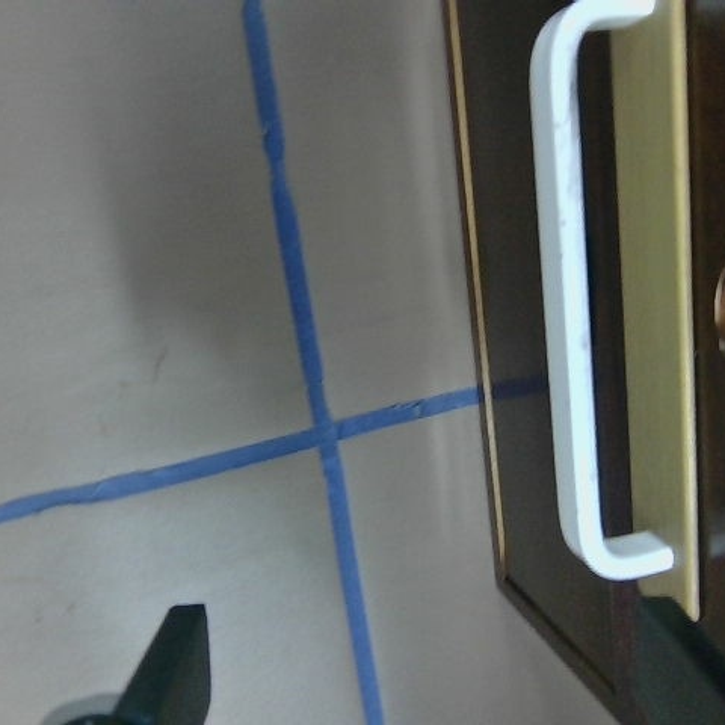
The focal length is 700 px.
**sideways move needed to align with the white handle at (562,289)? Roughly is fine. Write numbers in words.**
right: two inches

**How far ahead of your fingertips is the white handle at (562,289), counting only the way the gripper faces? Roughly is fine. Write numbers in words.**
two inches

